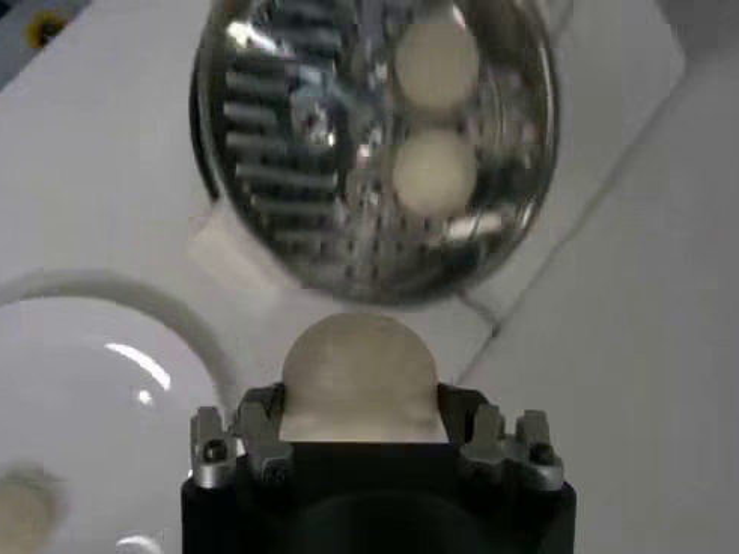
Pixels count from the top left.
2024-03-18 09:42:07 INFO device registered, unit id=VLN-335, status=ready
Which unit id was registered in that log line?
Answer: VLN-335
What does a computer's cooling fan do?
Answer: It moves air through the computer to carry heat away from its parts.
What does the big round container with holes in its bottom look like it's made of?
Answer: It looks like it's made of shiny metal.
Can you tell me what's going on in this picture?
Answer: A black gripper holds a pale, rounded item near a shiny perforated metal pan with two similar round items in it, while a white plate with another pale item sits at the lower left on a white surface.
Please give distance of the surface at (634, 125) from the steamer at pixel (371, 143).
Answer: 20.4in
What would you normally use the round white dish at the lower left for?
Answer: Serving or holding food
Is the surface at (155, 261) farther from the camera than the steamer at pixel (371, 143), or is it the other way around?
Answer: the surface at (155, 261)
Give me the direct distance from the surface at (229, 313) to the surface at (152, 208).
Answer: 5.5in
